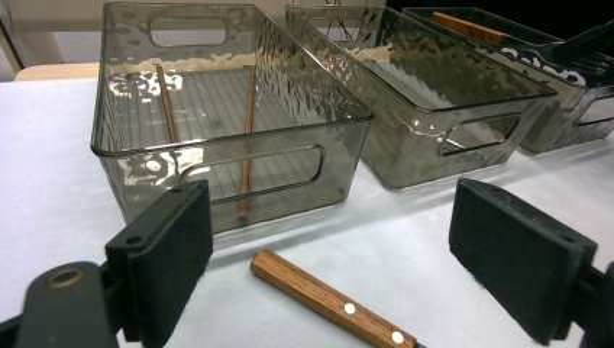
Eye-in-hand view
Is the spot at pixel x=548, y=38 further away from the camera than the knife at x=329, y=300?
yep
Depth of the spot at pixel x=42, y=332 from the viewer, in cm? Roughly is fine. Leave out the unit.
4
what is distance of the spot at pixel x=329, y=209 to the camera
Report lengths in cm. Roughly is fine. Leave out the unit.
24
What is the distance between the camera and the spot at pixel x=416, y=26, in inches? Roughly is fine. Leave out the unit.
16
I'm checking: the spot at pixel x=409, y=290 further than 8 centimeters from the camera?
yep
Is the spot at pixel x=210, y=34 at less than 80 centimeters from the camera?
yep
